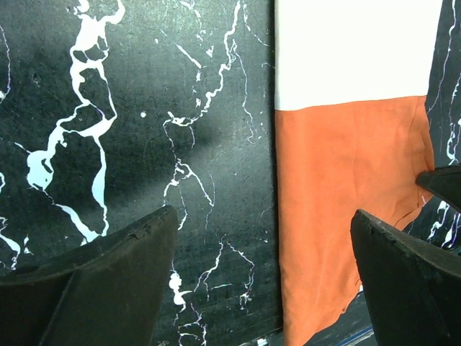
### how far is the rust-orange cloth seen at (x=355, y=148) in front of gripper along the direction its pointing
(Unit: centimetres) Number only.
9.5

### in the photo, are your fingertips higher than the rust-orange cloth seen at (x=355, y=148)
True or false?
False.

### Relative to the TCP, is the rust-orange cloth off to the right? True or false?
True.

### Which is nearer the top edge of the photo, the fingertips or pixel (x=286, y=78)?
Pixel (x=286, y=78).

